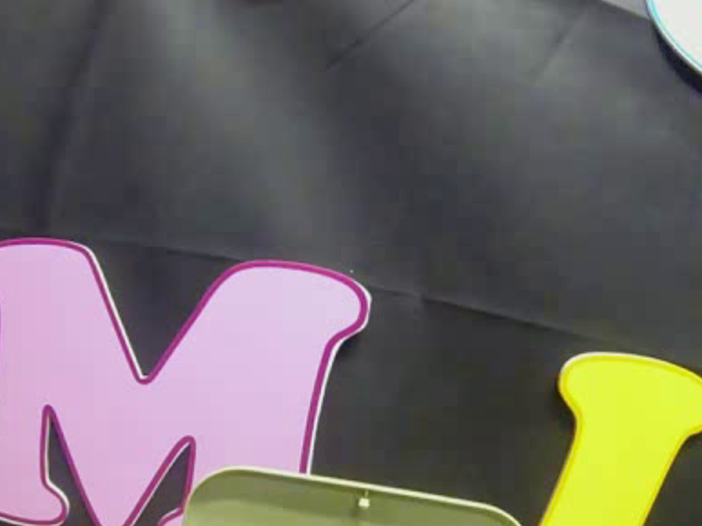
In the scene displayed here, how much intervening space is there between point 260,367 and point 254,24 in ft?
1.153

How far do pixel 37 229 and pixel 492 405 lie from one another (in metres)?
0.415

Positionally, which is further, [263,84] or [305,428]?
[263,84]

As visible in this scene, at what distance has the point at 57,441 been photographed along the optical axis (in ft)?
1.404

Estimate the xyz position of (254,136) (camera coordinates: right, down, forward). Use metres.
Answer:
(-0.074, -0.122, 0.472)

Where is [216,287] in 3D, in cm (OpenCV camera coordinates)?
(-10.4, 2.0, 44.6)

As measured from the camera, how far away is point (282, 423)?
0.433 meters

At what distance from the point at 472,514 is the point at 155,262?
32.5cm

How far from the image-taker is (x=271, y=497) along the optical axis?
0.266 metres

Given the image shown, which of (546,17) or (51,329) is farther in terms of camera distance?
(546,17)

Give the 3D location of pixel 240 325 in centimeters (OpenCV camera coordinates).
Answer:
(-8.5, 5.4, 44.2)

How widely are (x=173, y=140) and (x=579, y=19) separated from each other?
41.6 cm

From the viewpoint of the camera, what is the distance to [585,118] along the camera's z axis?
1.595 ft

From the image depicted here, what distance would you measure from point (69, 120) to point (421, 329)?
1.203ft

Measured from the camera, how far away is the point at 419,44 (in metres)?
0.492

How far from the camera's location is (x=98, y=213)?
45.7 centimetres

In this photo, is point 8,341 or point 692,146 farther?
point 692,146

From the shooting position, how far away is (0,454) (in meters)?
0.426

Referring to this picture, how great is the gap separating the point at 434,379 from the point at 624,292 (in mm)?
188

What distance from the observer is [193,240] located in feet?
1.492

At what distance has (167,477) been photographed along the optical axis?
427mm
